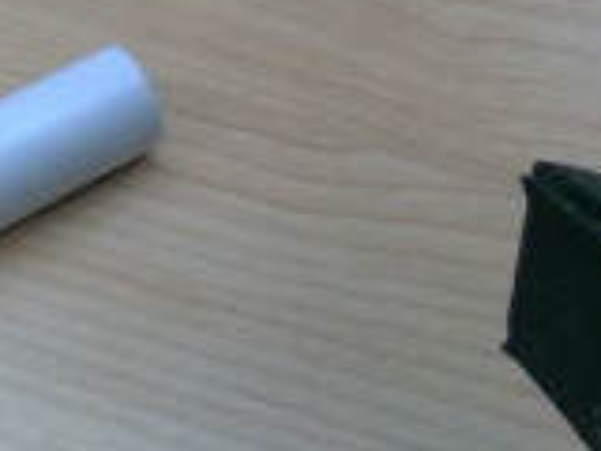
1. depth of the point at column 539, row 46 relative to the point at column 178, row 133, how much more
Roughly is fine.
That's about 3cm.
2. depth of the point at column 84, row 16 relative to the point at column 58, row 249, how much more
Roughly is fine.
That's about 4cm.
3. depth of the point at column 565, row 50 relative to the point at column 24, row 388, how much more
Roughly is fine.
That's about 7cm.
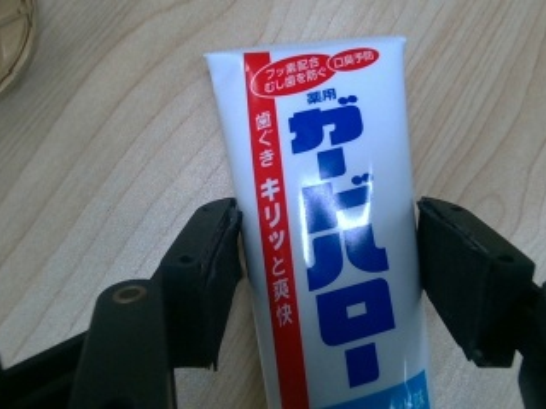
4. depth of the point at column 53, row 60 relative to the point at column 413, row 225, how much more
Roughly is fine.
That's about 3cm.
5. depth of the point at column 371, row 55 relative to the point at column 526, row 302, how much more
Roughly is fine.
That's about 3cm.
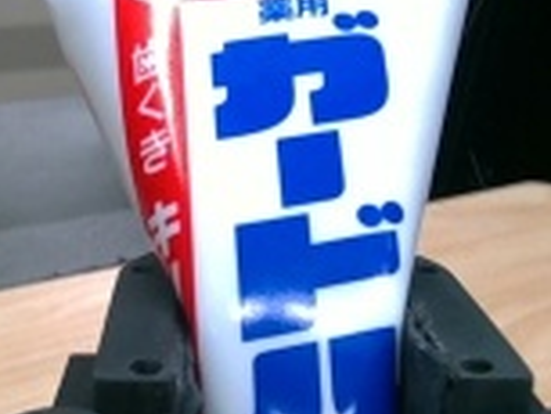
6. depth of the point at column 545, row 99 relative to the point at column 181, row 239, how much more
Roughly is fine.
That's about 134cm.
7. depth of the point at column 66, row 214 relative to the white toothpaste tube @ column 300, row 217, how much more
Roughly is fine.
That's about 146cm.
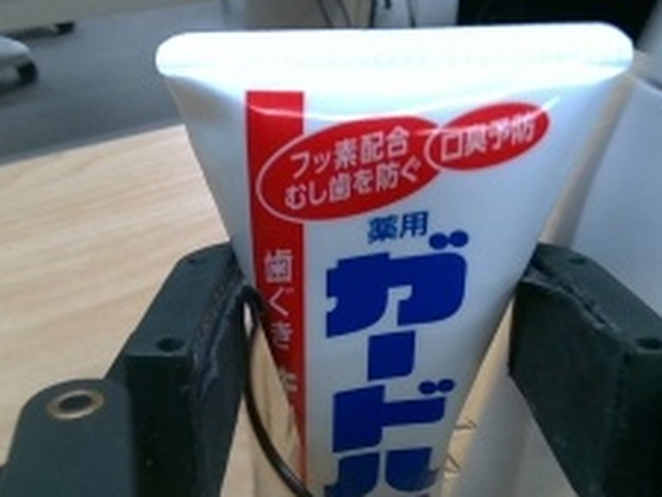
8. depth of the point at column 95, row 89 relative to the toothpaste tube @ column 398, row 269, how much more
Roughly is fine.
That's about 148cm.
